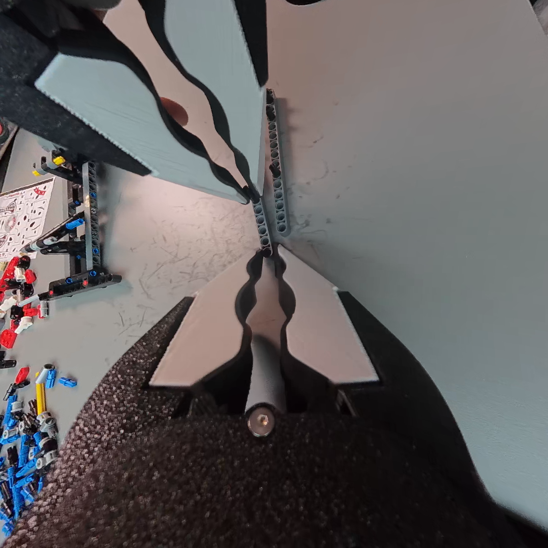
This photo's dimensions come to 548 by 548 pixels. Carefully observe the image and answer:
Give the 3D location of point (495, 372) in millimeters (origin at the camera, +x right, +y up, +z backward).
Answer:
(98, -44, -102)

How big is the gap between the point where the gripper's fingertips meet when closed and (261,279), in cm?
2.0

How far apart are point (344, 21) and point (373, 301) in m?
0.209

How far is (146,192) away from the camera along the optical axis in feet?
0.714

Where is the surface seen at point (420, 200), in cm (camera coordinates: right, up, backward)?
(8.2, 4.1, -12.8)

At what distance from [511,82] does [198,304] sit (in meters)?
0.197

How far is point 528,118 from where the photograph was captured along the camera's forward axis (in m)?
0.117

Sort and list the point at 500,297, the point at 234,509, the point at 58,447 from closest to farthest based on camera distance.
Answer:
the point at 234,509 → the point at 500,297 → the point at 58,447

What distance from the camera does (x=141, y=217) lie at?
21.3cm

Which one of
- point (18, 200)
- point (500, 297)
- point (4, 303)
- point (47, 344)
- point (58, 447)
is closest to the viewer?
point (500, 297)

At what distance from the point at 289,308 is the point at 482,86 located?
164 millimetres

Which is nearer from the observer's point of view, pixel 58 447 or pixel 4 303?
pixel 58 447

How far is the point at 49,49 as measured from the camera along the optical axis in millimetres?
62

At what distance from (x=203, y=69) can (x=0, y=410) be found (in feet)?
1.169

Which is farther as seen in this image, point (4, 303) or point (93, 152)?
point (4, 303)

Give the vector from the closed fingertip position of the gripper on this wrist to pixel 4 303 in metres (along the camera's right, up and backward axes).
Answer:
(-0.299, -0.047, -0.102)

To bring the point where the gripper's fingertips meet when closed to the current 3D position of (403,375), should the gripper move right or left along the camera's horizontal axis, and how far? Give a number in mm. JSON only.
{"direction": "right", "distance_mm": 37}

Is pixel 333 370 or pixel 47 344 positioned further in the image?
pixel 47 344

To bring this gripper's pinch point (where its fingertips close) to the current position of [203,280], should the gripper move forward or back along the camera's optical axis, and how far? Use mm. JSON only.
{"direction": "forward", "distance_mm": 20}

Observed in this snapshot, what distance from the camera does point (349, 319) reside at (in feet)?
0.277

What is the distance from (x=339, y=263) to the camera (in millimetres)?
138

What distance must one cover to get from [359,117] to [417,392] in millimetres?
164

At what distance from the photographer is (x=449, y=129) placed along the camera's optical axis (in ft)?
0.426

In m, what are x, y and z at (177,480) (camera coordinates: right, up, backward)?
(-0.018, -0.039, -0.043)

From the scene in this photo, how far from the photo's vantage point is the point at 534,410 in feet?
0.312

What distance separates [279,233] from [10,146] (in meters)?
0.497

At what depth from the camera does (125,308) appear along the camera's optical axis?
0.196 m
